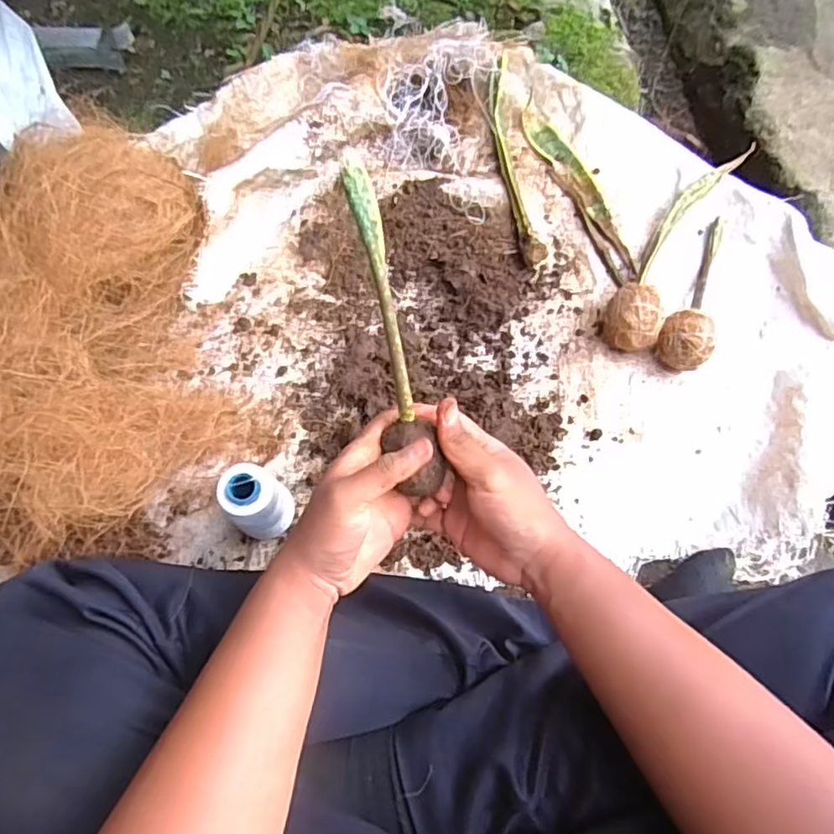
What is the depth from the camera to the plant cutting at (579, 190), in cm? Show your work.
Opposite edges: (525, 106), (633, 279)
Actual span parallel to the image plane ~ 24.9 cm
Span in the image = sqrt((633 - 525)**2 + (279 - 106)**2) = 204 px
Focal length ~ 610 px
Depth = focal length * actual span / span in the image = 610 * 24.9 / 204 = 74.5 cm
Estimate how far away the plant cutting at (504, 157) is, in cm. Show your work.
Opposite edges: (494, 70), (535, 269)
Actual span parallel to the image plane ~ 24.7 cm
Span in the image = sqrt((535 - 494)**2 + (269 - 70)**2) = 203 px
Depth = focal length * actual span / span in the image = 610 * 24.7 / 203 = 74.2 cm
